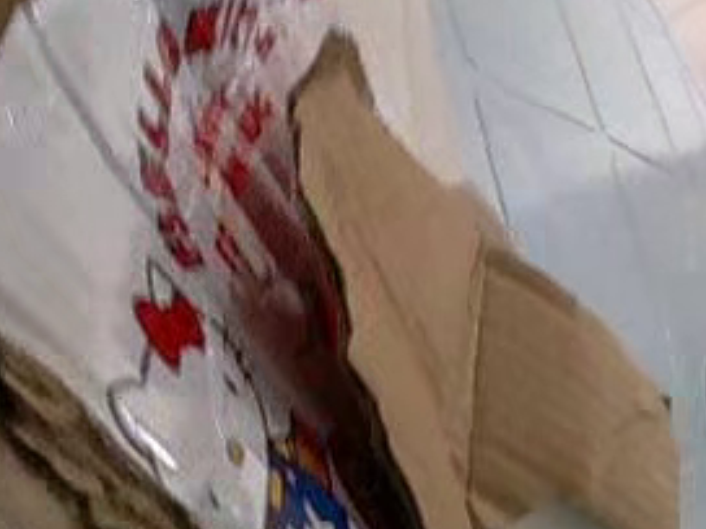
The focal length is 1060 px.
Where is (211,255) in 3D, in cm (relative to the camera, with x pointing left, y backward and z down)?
(1.4, -10.5, -0.1)

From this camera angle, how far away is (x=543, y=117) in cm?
31.3

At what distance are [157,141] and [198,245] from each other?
1.1cm

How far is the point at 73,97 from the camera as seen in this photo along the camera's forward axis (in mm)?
90

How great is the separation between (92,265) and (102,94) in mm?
22

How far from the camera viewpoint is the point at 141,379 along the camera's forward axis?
2.99 inches

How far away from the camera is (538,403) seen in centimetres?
15.8

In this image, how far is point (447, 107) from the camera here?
0.716ft

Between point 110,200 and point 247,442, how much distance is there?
23 millimetres

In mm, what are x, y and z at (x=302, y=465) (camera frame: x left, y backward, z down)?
(5, -96, 18)

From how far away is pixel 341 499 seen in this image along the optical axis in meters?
0.098

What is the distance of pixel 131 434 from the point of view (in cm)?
7.1

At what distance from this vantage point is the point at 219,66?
12.1 centimetres

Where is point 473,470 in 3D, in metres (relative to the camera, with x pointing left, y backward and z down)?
(-0.018, -0.156, 0.030)

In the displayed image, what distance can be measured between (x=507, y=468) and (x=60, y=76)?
9.2 cm

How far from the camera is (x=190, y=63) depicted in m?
0.115

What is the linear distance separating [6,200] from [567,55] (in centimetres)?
31.2
